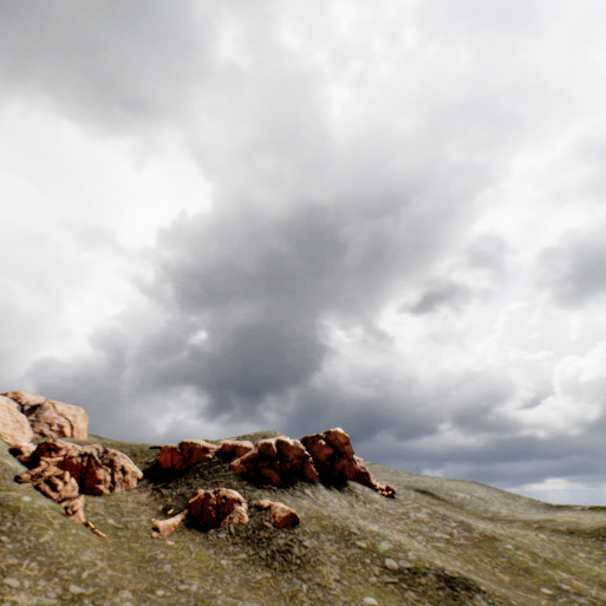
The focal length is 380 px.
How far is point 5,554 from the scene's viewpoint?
24395mm

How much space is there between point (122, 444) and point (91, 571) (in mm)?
39993

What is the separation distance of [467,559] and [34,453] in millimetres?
49858

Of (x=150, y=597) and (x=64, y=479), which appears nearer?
(x=150, y=597)

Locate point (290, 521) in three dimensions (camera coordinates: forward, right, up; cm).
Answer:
(3671, -143, -2219)

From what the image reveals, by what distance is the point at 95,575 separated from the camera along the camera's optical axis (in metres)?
25.7

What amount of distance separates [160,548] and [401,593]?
69.5 ft

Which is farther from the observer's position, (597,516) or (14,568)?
(597,516)

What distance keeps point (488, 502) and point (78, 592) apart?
7154 centimetres

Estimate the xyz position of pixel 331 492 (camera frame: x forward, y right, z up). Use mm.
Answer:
(47851, 3475, -24764)

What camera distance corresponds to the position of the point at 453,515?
5132 centimetres

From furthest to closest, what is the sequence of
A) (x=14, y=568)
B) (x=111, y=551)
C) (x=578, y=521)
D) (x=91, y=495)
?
(x=578, y=521), (x=91, y=495), (x=111, y=551), (x=14, y=568)

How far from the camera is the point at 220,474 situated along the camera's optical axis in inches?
1822

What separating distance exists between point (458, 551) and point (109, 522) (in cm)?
3661

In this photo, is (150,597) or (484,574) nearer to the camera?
(150,597)

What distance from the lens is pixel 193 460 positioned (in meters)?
50.2

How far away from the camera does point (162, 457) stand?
5165 centimetres

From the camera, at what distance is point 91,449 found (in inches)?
1730

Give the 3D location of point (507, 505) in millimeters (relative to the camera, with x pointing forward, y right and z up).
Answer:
(73623, 38900, -39433)

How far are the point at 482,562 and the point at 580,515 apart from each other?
142 feet

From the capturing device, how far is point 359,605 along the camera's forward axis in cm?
2841

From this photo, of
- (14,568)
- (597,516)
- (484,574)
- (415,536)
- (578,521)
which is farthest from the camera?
(597,516)

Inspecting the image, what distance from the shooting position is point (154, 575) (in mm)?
27944
